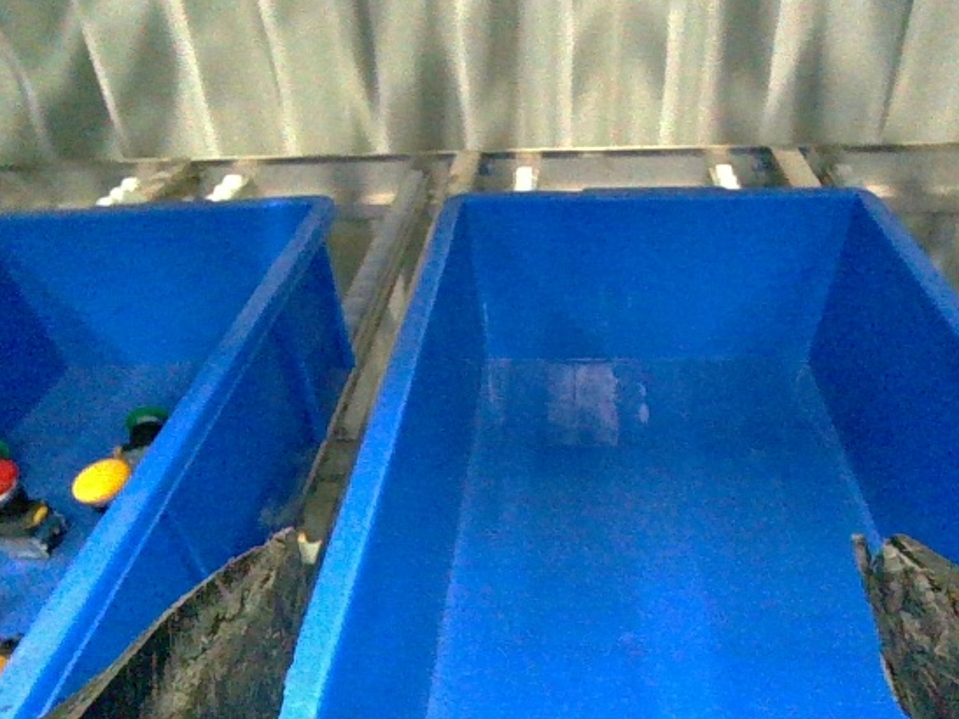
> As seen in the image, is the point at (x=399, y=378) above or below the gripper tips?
above
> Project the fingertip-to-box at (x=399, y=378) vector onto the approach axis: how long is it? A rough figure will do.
299 mm
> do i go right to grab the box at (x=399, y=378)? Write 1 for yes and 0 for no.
0
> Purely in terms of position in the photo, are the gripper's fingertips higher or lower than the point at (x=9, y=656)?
higher
